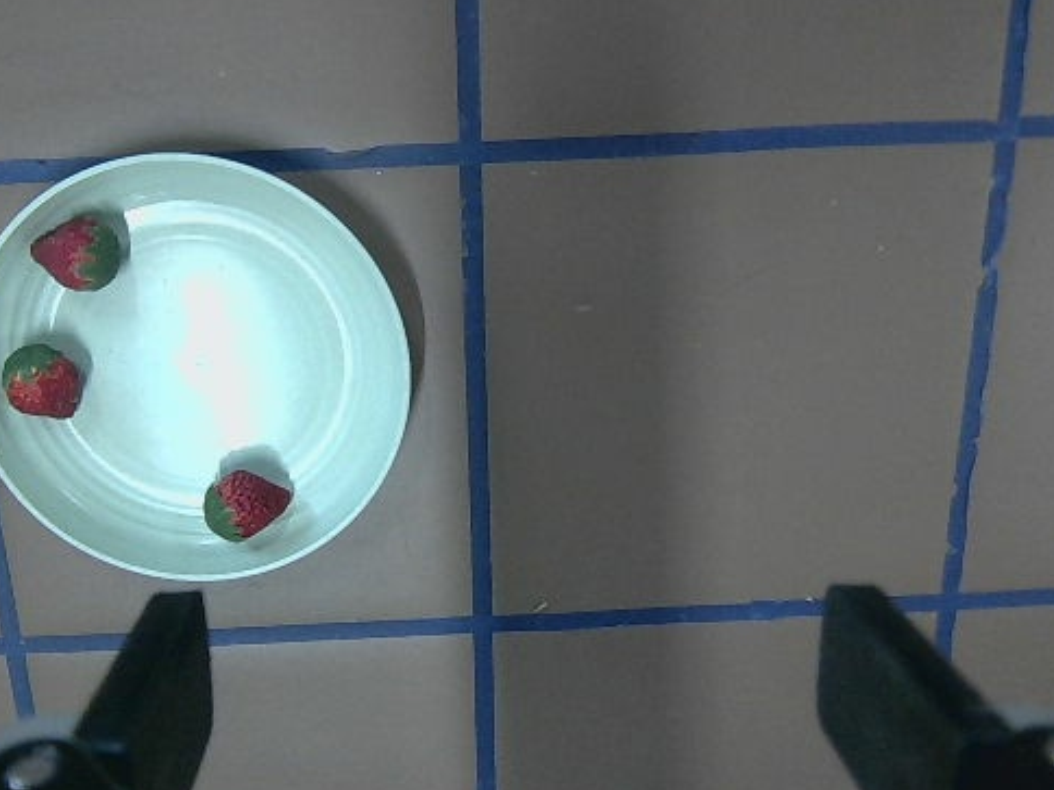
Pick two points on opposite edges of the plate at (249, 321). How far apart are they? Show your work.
Real size ≈ 19.6 cm
Opposite edges: (115, 564), (255, 171)
Size in pixels = √((255 - 115)² + (564 - 171)²) = 417 px
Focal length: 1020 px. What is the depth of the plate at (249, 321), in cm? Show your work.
Depth = focal length · real size / size in pixels = 1020 · 19.6 / 417 = 47.9 cm
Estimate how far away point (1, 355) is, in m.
0.455
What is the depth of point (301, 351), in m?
0.467
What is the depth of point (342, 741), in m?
0.537
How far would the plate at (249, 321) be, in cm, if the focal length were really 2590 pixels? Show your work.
Depth = focal length · real size / size in pixels = 2590 · 19.6 / 417 = 121.7 cm
